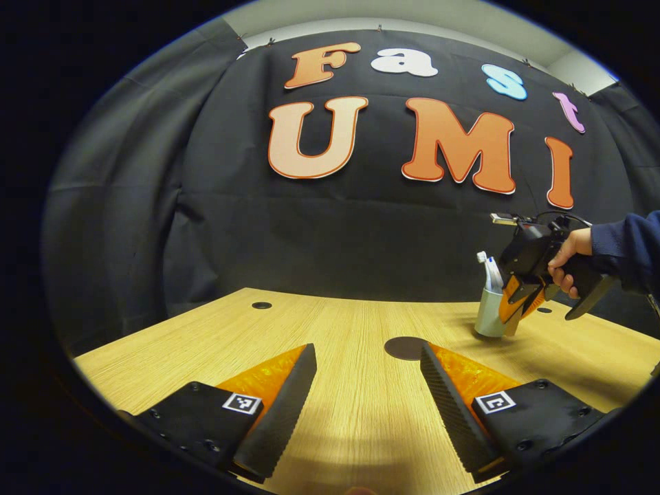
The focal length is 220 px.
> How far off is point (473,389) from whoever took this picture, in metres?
0.07
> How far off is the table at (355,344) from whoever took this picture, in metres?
0.40
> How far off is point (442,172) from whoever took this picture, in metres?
0.56
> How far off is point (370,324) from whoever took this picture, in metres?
0.50
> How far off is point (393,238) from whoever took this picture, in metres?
0.63
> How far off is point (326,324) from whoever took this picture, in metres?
0.50
